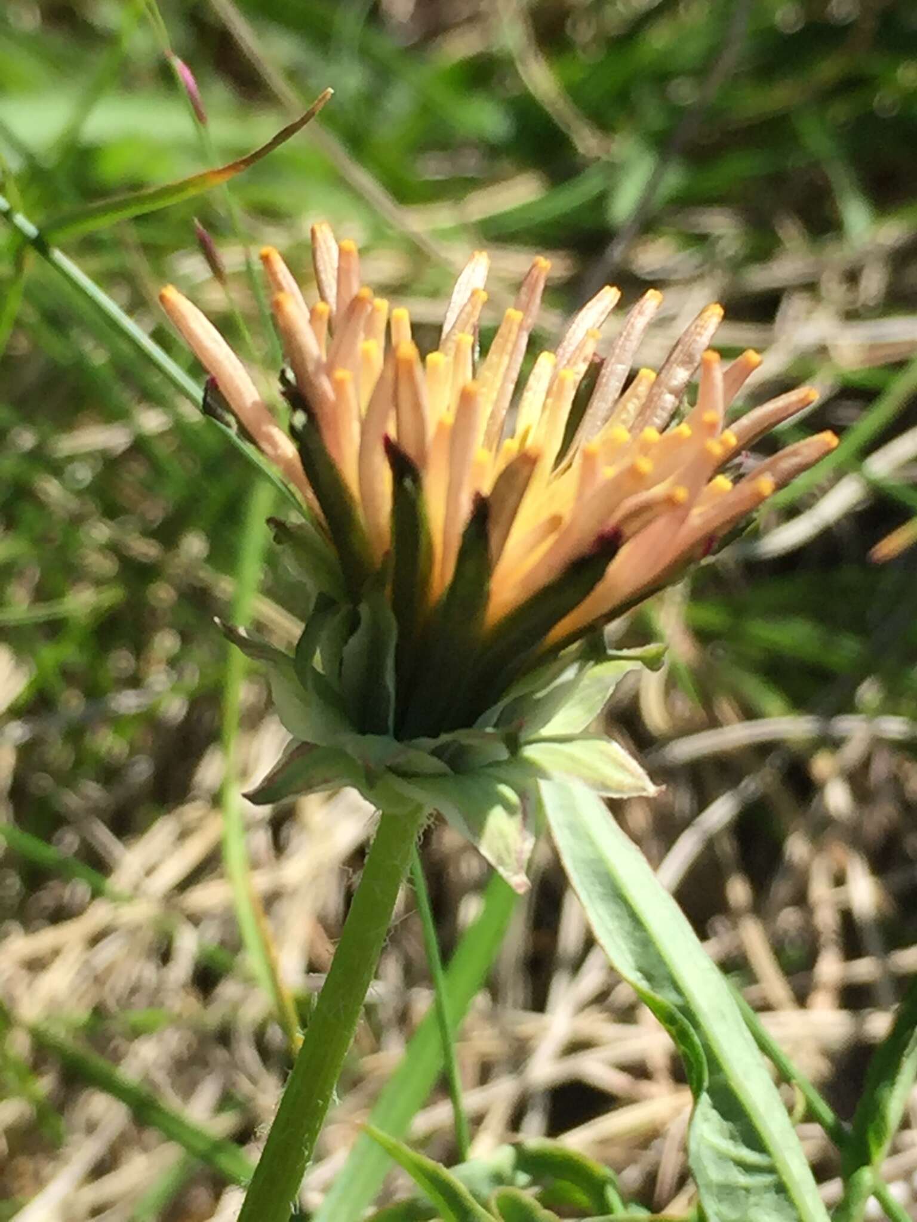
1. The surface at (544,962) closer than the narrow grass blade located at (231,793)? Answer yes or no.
No.
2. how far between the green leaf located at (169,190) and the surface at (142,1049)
Around 5.7 centimetres, point to point.
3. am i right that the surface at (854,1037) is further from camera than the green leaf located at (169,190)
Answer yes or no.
Yes.
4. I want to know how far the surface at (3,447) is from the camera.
13.1 centimetres from the camera.
